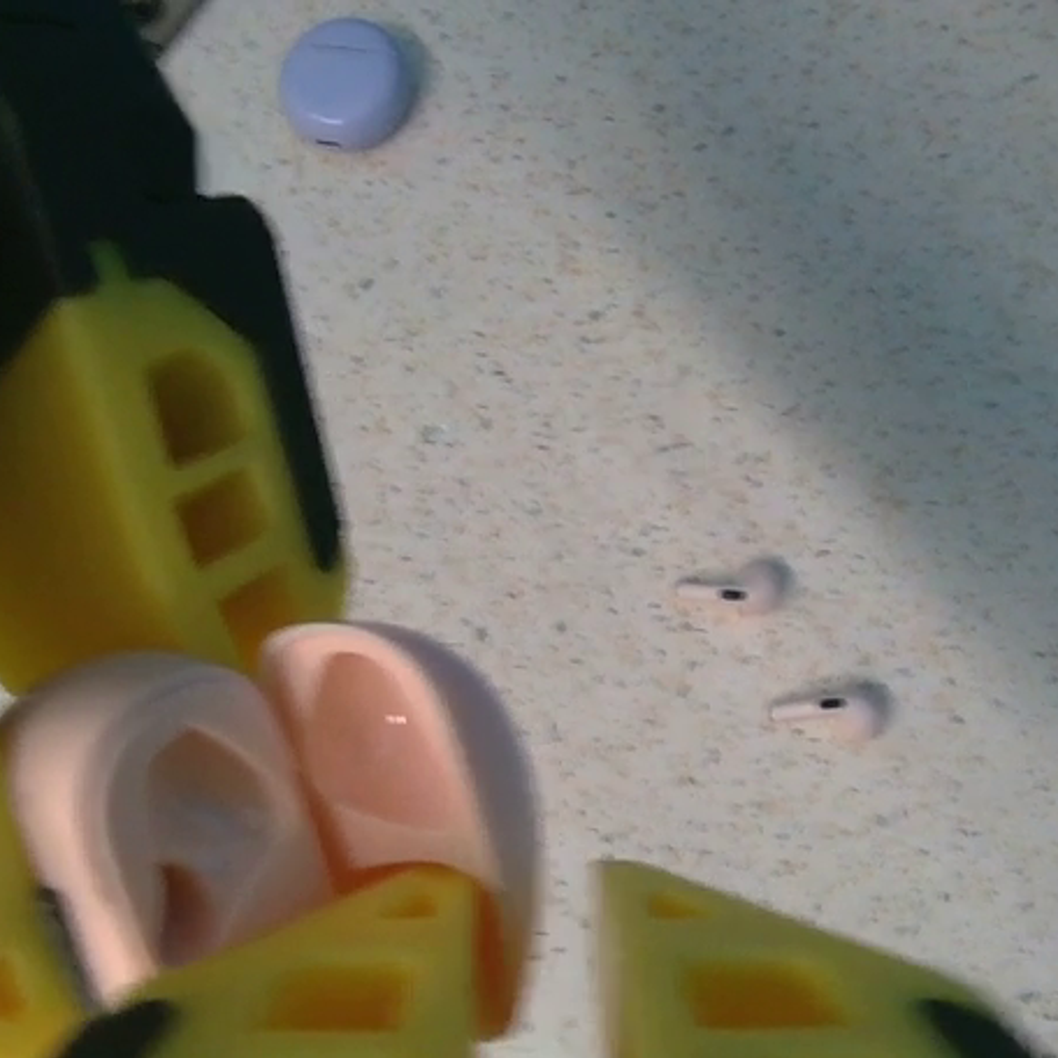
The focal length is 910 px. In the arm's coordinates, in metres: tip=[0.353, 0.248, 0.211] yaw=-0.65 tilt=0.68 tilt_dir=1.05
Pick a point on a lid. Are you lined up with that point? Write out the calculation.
Lid: at (407, 790)
Going straight down, the gripper lands at: (538, 903)
Error right in the picture ≈ -0.010 m
Error up in the picture ≈ 0.012 m
Picture right, in the arm's axes = (cos(yaw), sin(yaw)) = (cos(-0.65), sin(-0.65)) = (0.796, -0.605)
Picture up, in the arm's axes = (-sin(yaw), cos(yaw)) = (0.605, 0.796)
Move = error right · picture right + error up · picture up = -0.010 · (0.796, -0.605) + 0.012 · (0.605, 0.796) = (-0.001, 0.016) m
New position = tip + move = (0.353, 0.248) + (-0.001, 0.016) = (0.352, 0.264) m
Distance to move = √((-0.001)² + 0.016²) = 0.016 m
Lined up (within 0.02 m)? 0.016 < 0.02, so yes
